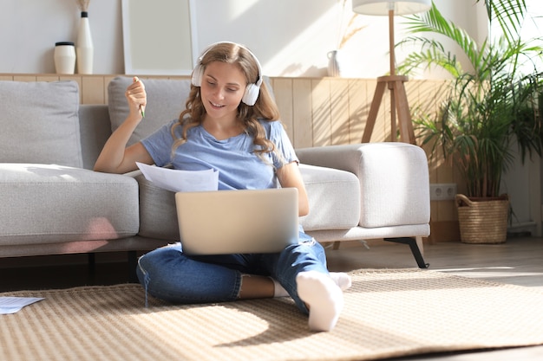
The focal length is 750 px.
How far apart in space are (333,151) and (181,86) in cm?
71

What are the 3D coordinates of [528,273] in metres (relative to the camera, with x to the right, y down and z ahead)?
(0.94, 0.34, 2.76)

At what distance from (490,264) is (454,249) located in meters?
0.62

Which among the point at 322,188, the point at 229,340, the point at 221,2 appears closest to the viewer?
the point at 229,340

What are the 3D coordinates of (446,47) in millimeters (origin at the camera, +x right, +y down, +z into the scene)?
(1001, -765, 4320)

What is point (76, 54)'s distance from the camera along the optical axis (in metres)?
3.55

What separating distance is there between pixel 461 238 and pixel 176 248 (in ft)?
7.71

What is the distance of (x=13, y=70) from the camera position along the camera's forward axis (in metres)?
3.50

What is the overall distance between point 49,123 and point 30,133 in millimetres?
89

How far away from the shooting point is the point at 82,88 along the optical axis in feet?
11.3

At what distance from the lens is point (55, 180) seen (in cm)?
232

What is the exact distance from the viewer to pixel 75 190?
2328 millimetres

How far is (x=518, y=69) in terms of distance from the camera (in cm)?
427

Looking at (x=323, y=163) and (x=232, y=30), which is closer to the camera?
(x=323, y=163)

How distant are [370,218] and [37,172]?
1.21 meters

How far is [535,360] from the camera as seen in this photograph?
1.43m

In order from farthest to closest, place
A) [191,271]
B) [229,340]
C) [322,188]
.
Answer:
[322,188]
[191,271]
[229,340]

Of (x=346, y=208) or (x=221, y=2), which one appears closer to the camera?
(x=346, y=208)

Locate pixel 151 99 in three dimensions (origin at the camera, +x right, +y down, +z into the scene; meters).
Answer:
(-0.49, -0.33, 3.08)

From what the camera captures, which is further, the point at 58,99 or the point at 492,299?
the point at 58,99

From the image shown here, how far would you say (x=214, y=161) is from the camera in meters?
2.25

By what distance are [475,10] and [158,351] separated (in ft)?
11.4

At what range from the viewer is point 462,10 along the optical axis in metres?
4.38
